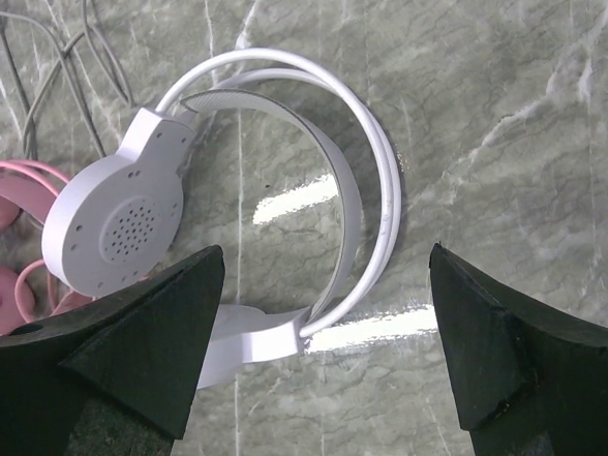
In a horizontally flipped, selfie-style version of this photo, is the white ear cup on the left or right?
Right.
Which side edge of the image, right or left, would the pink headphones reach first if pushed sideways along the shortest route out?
Left.
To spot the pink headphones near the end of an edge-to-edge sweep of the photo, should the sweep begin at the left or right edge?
Right.
